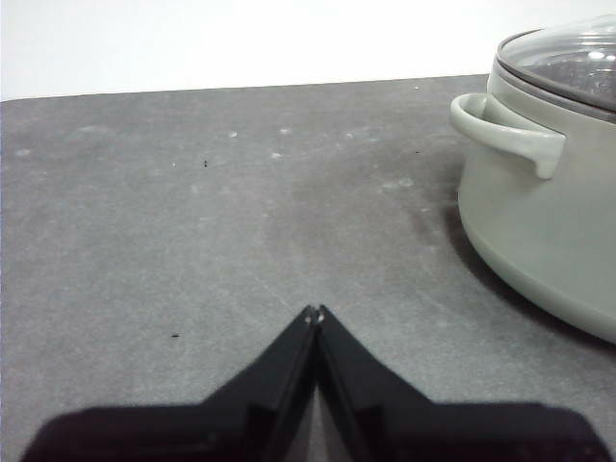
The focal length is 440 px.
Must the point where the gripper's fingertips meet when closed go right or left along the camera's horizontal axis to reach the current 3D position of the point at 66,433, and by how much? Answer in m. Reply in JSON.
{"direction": "left", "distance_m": 0.030}

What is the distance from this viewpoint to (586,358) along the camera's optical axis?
25.9 cm

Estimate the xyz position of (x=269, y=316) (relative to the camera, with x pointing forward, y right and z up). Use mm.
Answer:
(290, -30, -56)

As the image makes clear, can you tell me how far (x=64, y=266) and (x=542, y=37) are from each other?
39.9 centimetres

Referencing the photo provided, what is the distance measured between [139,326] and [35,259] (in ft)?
0.414

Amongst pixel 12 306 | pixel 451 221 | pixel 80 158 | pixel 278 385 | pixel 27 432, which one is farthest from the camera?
pixel 80 158

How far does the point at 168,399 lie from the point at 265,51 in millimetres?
597

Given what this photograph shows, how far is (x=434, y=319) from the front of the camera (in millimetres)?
287

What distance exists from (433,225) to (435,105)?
1.034ft

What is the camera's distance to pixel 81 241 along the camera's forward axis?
0.361 metres

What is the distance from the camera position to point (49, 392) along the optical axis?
244mm

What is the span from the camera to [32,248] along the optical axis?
0.353 m

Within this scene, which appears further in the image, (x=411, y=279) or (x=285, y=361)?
(x=411, y=279)

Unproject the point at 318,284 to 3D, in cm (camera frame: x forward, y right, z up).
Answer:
(31.5, 0.2, -3.8)

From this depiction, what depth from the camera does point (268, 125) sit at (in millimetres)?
573

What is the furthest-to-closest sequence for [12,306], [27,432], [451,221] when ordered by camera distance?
[451,221]
[12,306]
[27,432]

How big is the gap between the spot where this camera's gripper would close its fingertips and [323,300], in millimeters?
171

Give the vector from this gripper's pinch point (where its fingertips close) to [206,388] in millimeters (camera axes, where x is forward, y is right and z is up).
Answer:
(113, -61, -61)

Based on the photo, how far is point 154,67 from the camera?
2.267 feet

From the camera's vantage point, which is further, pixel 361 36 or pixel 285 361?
pixel 361 36

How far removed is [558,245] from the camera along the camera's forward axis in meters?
0.239

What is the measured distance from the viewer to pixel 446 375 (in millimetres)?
251

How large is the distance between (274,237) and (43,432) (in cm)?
31.2

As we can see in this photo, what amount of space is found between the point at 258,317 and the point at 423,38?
0.611 m

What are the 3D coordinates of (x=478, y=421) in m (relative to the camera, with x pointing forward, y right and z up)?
(0.054, 0.020, -0.023)

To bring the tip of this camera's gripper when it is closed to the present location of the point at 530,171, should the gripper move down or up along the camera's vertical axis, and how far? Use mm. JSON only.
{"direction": "up", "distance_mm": 59}
